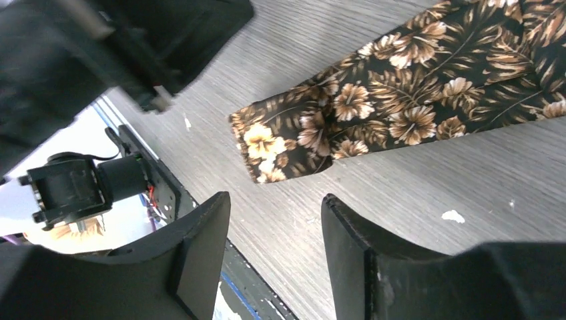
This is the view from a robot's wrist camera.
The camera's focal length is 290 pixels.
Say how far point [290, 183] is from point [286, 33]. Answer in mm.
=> 113 millimetres
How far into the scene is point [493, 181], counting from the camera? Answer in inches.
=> 5.3 inches
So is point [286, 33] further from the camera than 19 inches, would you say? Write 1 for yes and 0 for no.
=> 0
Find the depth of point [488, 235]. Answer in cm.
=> 14.3 centimetres
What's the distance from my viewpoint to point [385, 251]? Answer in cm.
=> 7.3 centimetres
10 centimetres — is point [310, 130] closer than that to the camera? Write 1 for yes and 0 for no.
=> 0
